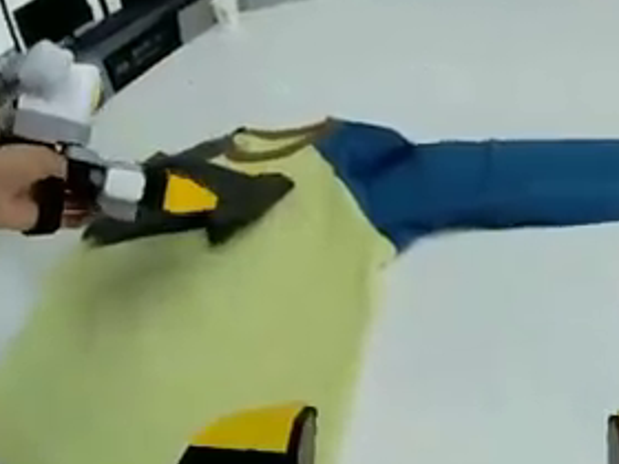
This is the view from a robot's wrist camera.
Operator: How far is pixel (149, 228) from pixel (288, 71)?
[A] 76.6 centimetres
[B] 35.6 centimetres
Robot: B
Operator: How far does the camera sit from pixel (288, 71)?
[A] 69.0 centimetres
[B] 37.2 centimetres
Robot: A
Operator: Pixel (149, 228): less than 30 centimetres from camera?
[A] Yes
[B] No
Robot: B
